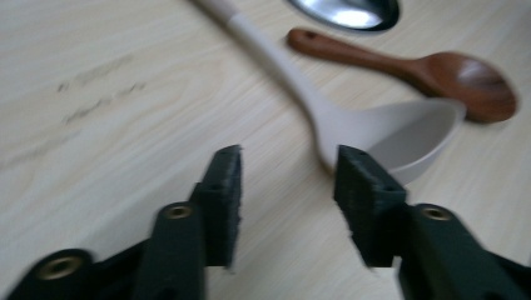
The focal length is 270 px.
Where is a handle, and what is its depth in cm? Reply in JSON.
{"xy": [308, 41], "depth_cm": 22.1}
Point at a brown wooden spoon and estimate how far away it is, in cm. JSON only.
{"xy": [447, 74], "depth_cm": 24.5}
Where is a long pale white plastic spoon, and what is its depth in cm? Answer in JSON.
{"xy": [402, 131], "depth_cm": 18.8}
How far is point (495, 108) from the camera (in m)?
0.23
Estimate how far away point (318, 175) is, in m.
0.18
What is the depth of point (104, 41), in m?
0.19
